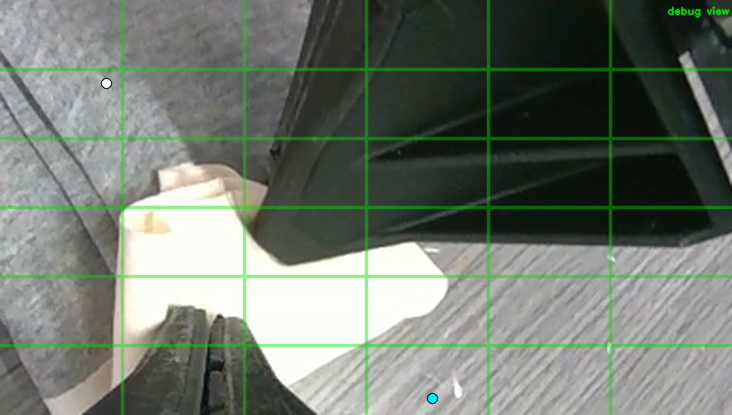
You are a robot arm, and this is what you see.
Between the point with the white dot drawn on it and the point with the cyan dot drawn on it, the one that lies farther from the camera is the point with the cyan dot drawn on it.
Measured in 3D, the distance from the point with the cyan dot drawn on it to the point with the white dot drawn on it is 10 cm.
